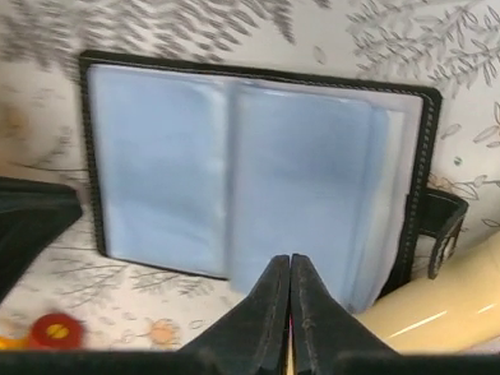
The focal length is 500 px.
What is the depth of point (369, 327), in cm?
20.9
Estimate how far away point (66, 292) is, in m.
0.279
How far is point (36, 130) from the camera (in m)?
0.243
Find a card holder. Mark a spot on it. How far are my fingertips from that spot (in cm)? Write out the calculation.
Where the fingertips would meet: at (290, 268), depth ≈ 14.9 cm
Card holder: at (225, 167), depth ≈ 21.9 cm
Forward = object depth - fingertip depth = 21.9 - 14.9 = 7.0 cm
Right of the fingertips ≈ -2.9 cm
Down from the fingertips ≈ -3.5 cm
Total distance = sqrt(forward^2 + right^2 + down^2) = sqrt(7.0^2 + (-2.9)^2 + (-3.5)^2) = 8.3 cm
